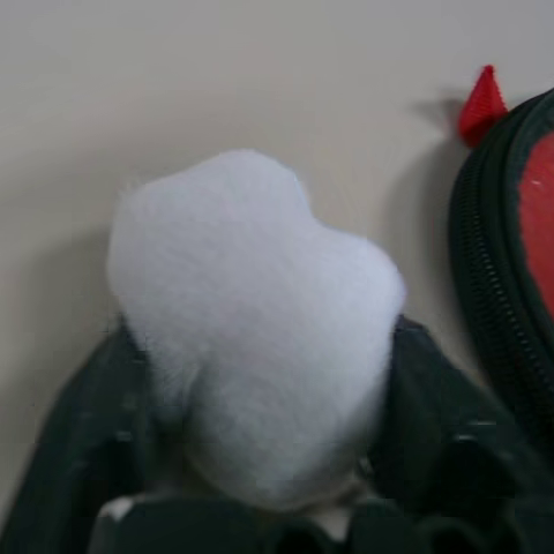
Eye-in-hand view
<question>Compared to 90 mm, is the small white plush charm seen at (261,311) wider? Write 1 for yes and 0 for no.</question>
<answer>0</answer>
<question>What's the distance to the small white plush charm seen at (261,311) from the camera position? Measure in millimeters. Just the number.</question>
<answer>71</answer>
